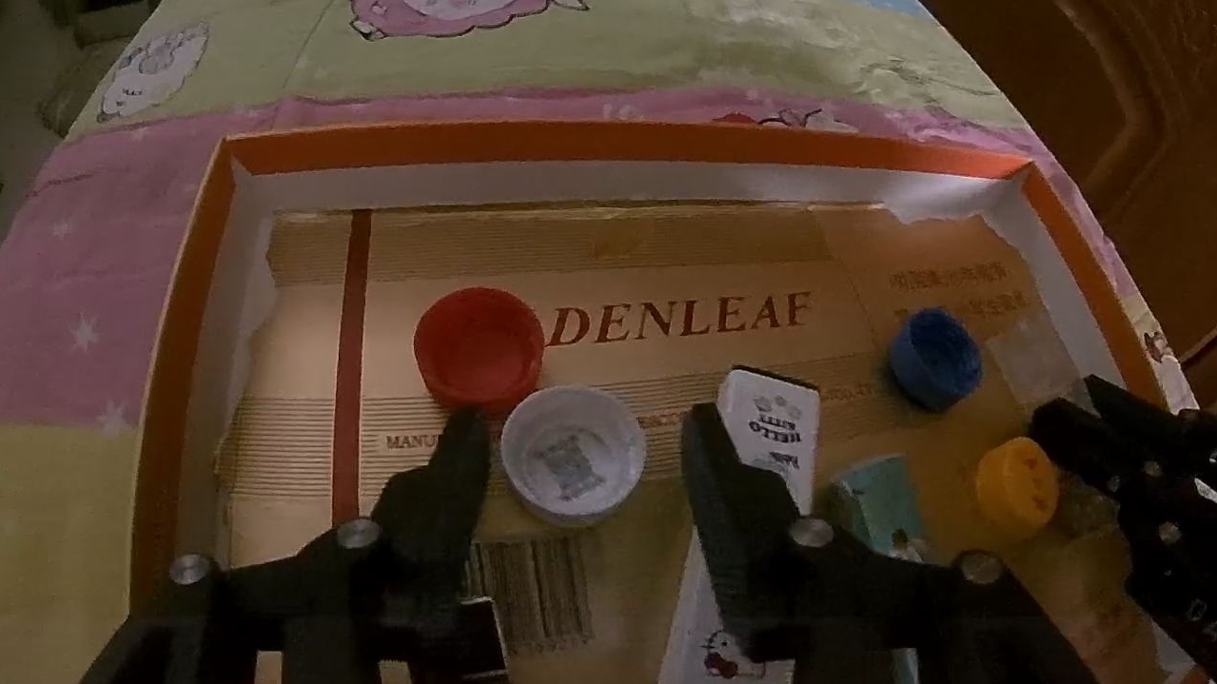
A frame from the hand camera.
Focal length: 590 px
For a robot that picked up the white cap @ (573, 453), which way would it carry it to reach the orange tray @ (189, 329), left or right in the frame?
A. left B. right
A
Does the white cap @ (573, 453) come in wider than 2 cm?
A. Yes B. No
A
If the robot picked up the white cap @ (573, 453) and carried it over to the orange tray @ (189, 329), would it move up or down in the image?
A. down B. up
B
